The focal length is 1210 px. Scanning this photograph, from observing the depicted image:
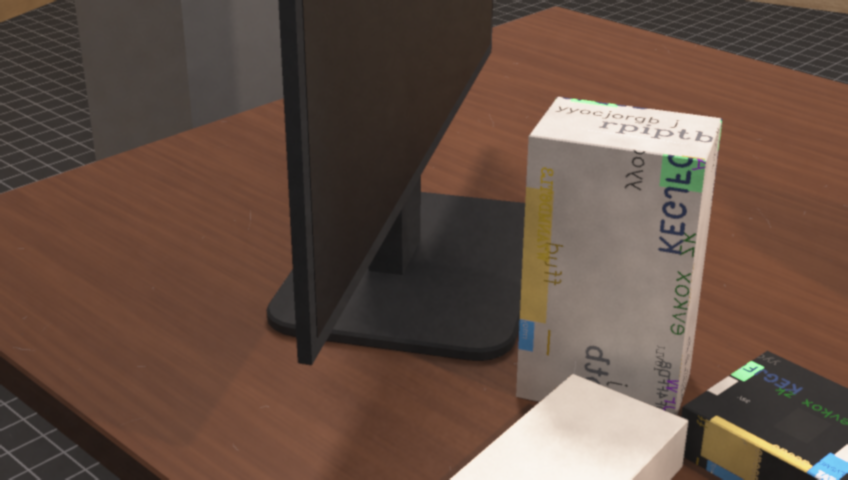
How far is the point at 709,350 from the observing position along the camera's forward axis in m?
0.79

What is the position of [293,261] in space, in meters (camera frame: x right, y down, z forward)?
(-0.065, 0.011, 0.603)

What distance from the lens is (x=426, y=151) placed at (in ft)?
2.77

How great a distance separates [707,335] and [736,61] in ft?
1.83

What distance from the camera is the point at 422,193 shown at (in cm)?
97.6

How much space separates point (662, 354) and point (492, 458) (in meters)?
0.12

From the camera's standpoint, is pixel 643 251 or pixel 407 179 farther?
pixel 407 179

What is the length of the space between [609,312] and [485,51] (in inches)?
15.52

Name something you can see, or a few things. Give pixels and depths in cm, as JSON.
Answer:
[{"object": "monitor", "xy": [364, 169], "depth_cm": 68.6}]

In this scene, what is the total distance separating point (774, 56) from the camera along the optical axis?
135.10 inches

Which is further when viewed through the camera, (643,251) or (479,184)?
(479,184)

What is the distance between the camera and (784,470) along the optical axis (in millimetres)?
640

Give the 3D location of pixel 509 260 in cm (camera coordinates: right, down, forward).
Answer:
(6.2, 1.5, 87.8)

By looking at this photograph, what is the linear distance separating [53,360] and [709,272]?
0.46m

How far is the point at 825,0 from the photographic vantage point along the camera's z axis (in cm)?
380.2

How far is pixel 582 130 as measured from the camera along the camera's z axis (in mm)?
669

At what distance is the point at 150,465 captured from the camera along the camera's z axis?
0.69 meters

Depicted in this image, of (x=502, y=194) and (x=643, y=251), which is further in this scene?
(x=502, y=194)
